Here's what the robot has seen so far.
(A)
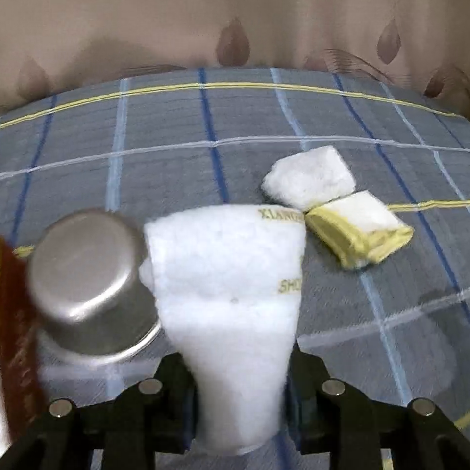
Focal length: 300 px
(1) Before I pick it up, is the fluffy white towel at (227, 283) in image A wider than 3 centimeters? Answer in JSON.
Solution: {"estimate": true}
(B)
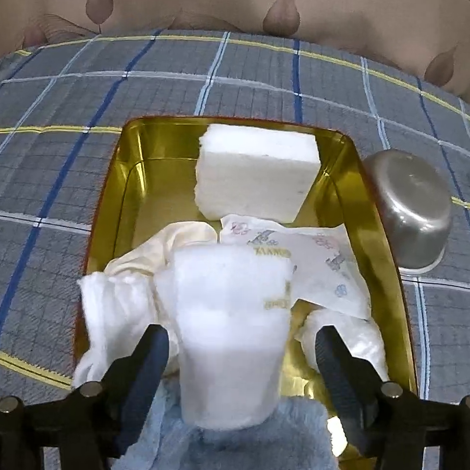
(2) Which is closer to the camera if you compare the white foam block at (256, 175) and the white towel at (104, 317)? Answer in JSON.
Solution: {"estimate": "white towel"}
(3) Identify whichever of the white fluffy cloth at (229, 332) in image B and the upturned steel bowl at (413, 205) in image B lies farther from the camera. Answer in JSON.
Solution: {"estimate": "upturned steel bowl"}
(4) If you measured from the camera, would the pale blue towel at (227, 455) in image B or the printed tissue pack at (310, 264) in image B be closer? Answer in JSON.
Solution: {"estimate": "pale blue towel"}
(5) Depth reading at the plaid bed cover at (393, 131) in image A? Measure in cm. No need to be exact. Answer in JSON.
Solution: {"estimate_cm": 37}
